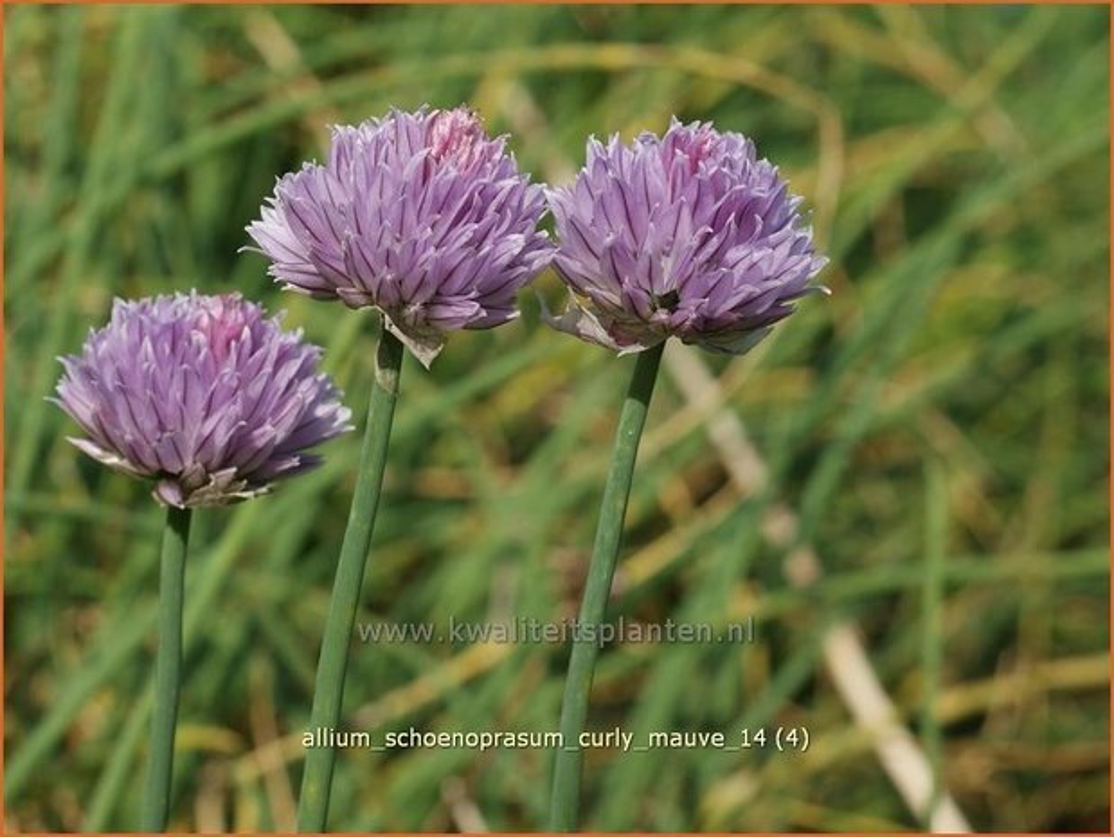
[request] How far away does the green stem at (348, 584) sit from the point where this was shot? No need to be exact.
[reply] It's about 11 inches away.
